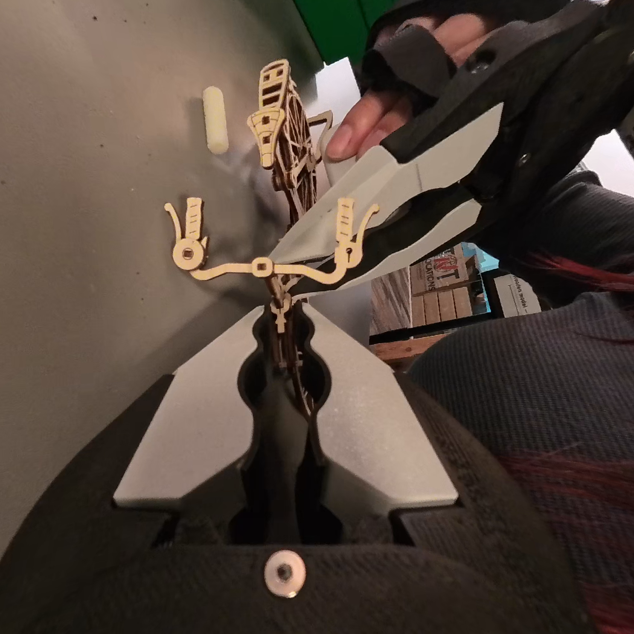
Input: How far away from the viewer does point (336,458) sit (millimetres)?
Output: 70 mm
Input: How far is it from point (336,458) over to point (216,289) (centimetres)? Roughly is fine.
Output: 9 cm
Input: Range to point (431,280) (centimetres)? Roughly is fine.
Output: 452 cm
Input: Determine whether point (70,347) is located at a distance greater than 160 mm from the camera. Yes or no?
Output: No
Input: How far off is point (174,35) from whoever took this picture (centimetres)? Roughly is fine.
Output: 16 cm
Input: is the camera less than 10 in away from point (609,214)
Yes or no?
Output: No
